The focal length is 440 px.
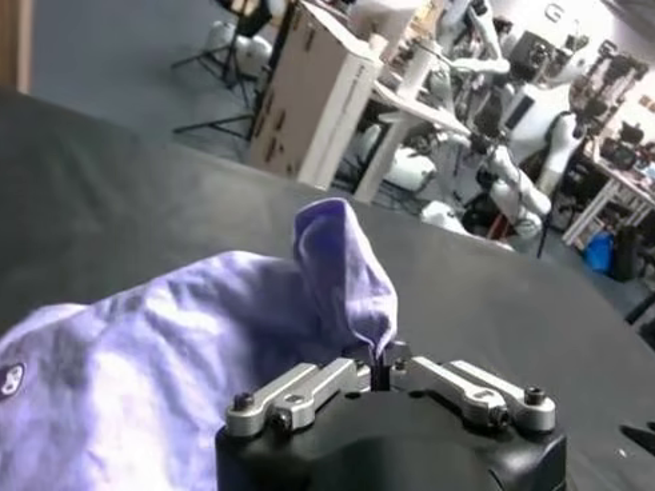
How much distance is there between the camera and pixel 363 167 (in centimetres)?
257.5

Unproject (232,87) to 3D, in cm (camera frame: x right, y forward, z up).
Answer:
(-70.2, 332.7, 118.1)

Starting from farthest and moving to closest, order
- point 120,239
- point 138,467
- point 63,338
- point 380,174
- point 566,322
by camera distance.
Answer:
point 380,174, point 566,322, point 120,239, point 63,338, point 138,467

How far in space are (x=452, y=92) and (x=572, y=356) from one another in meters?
2.50

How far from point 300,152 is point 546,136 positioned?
117.8 centimetres

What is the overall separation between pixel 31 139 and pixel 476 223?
7.246ft

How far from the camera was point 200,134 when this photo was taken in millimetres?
2456

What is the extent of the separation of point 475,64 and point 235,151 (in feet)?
4.93

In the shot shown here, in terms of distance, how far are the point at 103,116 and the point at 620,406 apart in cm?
237.1

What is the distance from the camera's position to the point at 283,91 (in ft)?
5.53

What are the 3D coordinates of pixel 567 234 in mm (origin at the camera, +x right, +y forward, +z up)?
(2109, 3690, 100)

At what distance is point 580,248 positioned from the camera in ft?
12.21

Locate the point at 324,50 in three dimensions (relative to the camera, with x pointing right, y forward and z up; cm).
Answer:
(-0.6, 134.4, 59.8)

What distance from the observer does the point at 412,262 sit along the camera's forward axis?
1.890 ft

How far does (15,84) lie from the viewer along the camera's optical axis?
925mm

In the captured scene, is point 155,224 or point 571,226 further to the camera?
point 571,226

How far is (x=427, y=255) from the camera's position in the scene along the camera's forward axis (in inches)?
23.93

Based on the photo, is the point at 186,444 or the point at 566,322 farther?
the point at 566,322

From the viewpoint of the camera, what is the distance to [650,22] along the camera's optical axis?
5634mm

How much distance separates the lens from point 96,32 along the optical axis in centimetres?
303.3

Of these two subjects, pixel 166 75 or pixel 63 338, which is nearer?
pixel 63 338

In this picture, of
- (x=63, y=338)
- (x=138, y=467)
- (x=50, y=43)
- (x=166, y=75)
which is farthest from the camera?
(x=166, y=75)

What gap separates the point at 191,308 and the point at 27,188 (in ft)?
0.73
